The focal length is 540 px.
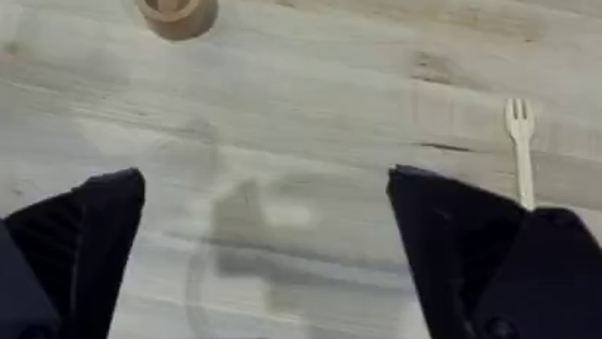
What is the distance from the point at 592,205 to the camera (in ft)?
1.704

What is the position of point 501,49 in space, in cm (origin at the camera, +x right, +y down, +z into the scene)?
(18.7, -11.3, 51.5)

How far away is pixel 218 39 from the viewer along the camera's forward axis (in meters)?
0.484

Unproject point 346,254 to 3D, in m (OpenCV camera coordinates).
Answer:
(0.040, 0.075, 0.490)

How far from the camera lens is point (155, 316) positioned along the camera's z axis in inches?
18.44

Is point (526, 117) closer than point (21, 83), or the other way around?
point (21, 83)

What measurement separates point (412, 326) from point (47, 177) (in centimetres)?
35.0

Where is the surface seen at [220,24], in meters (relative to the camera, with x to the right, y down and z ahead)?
(-0.075, -0.133, 0.485)

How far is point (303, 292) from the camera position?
0.484 metres

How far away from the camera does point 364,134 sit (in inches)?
19.54

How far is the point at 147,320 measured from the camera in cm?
46.7

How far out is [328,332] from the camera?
19.13 inches

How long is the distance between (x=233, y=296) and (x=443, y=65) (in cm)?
28.6

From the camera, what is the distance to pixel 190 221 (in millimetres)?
475

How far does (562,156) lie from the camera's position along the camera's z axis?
518 millimetres

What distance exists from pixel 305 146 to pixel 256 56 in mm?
94

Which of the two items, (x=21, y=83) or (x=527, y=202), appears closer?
(x=21, y=83)

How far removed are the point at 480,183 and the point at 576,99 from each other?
0.122 metres

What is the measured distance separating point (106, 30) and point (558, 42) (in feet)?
1.384

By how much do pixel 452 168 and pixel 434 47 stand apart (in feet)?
0.372
